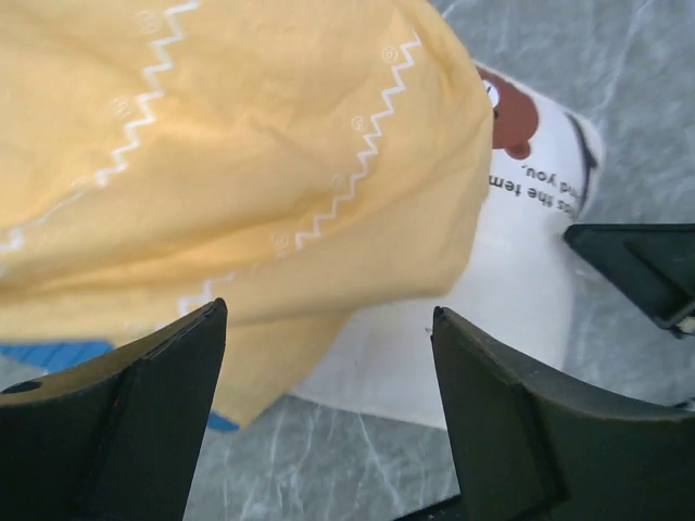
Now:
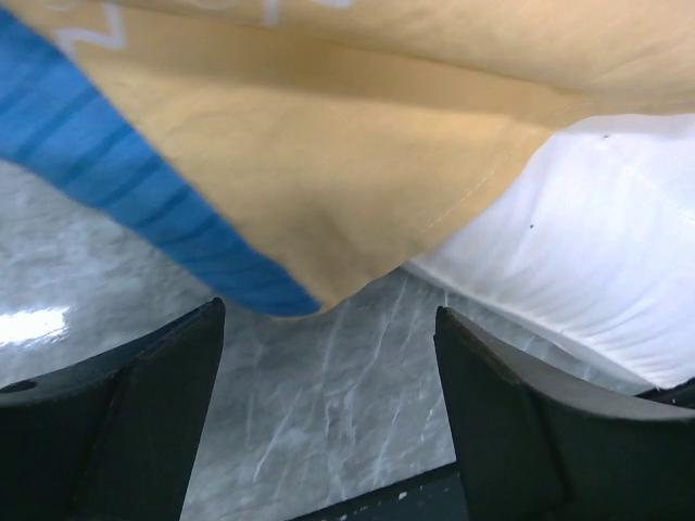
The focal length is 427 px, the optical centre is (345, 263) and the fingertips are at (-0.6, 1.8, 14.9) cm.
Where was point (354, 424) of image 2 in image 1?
[300, 498]
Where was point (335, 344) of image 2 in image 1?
[277, 443]
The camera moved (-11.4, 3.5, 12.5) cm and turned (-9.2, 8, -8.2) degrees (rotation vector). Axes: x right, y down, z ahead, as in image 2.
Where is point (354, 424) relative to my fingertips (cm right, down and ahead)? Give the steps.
Same point in image 1: (300, 498)
Lens distortion: small
Corrected for the turn = (300, 498) rotated by (9.2, -8, 8.2) degrees = (217, 408)
Parallax in x = 217 − 354 = -137 px
Pixels from centre = 217 − 345 = -128 px
Depth = (focal length × move right − pixels from centre × move ahead) / parallax = (427 × (-11.4) − (-128) × 12.5) / (-137) = (-4867.8 − (-1600)) / (-137) = -3267.8 / (-137) = 23.9 cm
Right of the camera = (x − centre x) × depth / focal length = (354 − 345) × 23.9 / 427 = 0.5 cm
Down from the camera = (y − centre y) × depth / focal length = (424 − 263) × 23.9 / 427 = 9.0 cm
From the fingertips = (right, down, depth) − fingertips = (0.5, 9.0, 23.9) − (-0.6, 1.8, 14.9) = (1.1, 7.2, 9.0) cm
Between the fingers? no
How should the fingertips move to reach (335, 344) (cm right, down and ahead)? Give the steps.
Same point in image 1: (277, 443)
Lens distortion: small
Corrected for the turn = (277, 443) rotated by (9.2, -8, 8.2) degrees = (199, 356)
Parallax in x = 199 − 335 = -136 px
Pixels from centre = 199 − 345 = -146 px
Depth = (focal length × move right − pixels from centre × move ahead) / parallax = (427 × (-11.4) − (-146) × 12.5) / (-136) = (-4867.8 − (-1825)) / (-136) = -3042.8 / (-136) = 22.4 cm
Right of the camera = (x − centre x) × depth / focal length = (335 − 345) × 22.4 / 427 = -0.5 cm
Down from the camera = (y − centre y) × depth / focal length = (344 − 263) × 22.4 / 427 = 4.2 cm
From the fingertips = (right, down, depth) − fingertips = (-0.5, 4.2, 22.4) − (-0.6, 1.8, 14.9) = (0.1, 2.4, 7.5) cm
Between the fingers? no
